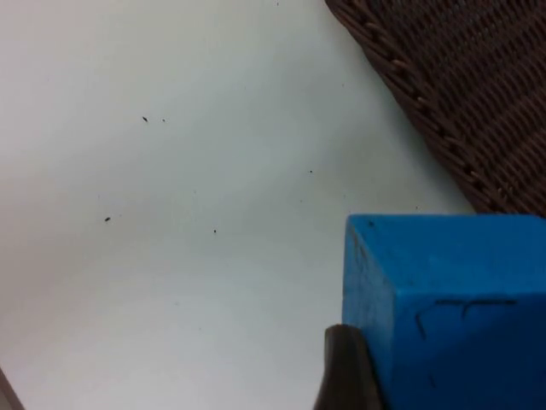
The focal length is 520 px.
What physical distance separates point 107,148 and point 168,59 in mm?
68

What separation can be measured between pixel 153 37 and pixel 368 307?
0.276 metres

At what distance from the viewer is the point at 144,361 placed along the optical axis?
1.017ft

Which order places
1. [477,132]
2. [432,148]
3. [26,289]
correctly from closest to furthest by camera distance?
[432,148]
[26,289]
[477,132]

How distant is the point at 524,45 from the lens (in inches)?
13.19

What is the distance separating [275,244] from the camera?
323 millimetres

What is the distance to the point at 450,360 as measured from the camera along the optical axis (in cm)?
8.6

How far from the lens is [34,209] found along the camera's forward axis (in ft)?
1.021

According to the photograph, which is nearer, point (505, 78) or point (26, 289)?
point (26, 289)

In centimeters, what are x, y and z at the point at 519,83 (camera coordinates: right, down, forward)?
(15.8, -8.7, 33.4)

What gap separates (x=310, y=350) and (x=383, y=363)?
0.235 m

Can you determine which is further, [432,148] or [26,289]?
[26,289]

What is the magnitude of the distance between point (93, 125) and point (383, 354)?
27.4cm

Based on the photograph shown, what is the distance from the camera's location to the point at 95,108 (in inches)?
12.59

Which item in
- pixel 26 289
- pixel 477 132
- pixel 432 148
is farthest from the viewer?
pixel 477 132

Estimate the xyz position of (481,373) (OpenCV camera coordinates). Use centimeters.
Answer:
(3.4, 2.5, 8.6)

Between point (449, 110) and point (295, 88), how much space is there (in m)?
0.097

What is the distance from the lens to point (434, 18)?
0.330 m

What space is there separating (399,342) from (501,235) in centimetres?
4.2

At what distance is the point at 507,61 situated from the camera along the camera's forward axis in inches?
13.12

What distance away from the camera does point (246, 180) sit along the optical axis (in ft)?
1.066

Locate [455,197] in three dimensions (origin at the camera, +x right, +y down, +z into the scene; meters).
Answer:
(0.118, -0.014, 0.337)

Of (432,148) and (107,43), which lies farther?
(107,43)
